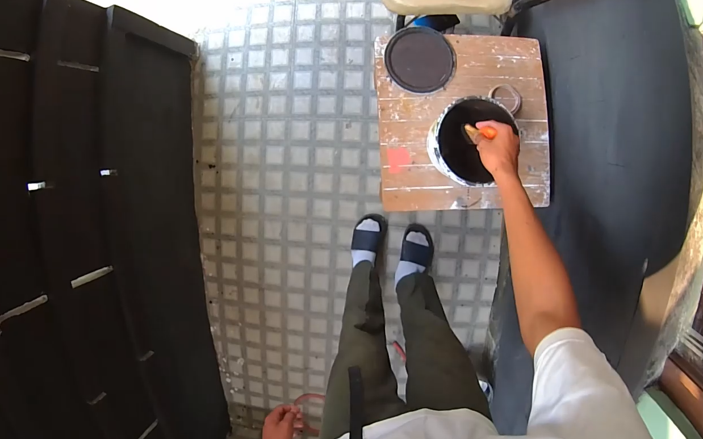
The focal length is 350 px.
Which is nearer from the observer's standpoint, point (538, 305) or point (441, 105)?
point (538, 305)

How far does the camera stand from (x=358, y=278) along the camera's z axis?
3.787 feet

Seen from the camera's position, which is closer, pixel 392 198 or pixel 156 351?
pixel 392 198

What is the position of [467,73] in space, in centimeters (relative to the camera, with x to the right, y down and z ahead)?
(29.2, -36.2, 78.2)

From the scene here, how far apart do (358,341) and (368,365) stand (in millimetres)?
81

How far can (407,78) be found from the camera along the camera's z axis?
31.41 inches

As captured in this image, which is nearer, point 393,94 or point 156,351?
point 393,94

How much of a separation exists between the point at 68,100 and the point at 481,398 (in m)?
1.28

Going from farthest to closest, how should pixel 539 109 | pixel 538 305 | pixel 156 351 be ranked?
pixel 156 351, pixel 539 109, pixel 538 305

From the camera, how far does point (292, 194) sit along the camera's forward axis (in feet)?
4.36

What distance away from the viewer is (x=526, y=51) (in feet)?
2.46

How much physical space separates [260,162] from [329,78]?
42.0cm

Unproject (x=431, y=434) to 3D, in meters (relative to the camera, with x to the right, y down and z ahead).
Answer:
(0.135, 0.355, 0.487)

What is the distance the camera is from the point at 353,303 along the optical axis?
1.02 metres

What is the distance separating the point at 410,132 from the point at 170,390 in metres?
1.21

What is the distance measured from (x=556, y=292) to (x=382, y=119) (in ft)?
1.97

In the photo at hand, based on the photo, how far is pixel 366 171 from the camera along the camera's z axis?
4.211ft

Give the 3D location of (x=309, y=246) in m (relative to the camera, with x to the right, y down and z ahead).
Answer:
(-0.163, 0.106, 1.345)

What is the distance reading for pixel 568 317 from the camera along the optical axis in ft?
1.11

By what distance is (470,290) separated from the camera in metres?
1.32

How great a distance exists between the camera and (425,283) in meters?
1.18

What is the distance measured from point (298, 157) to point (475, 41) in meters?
0.78

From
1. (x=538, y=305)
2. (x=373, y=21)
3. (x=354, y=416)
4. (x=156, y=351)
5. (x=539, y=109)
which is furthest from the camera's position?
(x=373, y=21)
